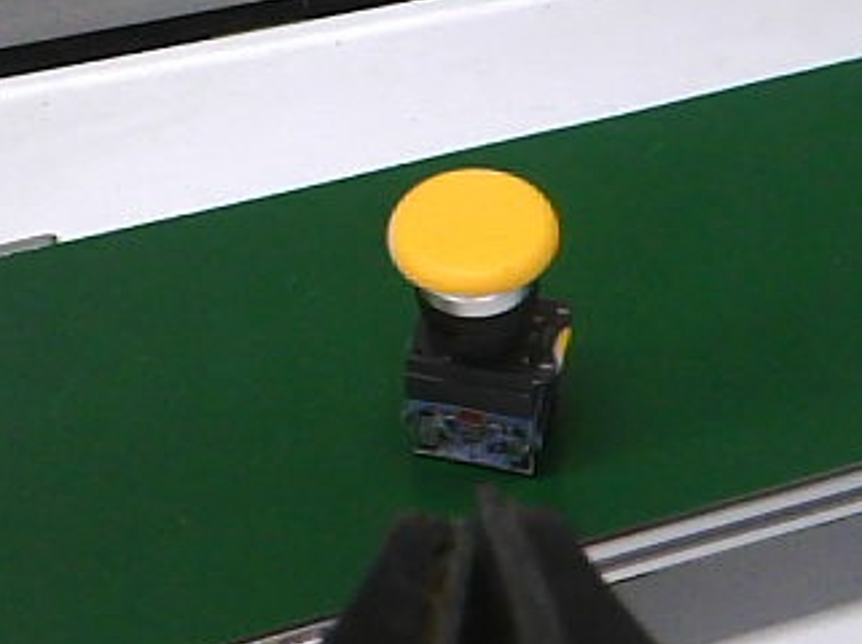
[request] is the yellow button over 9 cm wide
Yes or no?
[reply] No
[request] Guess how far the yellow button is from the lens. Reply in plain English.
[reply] Estimated at 29.0 cm.
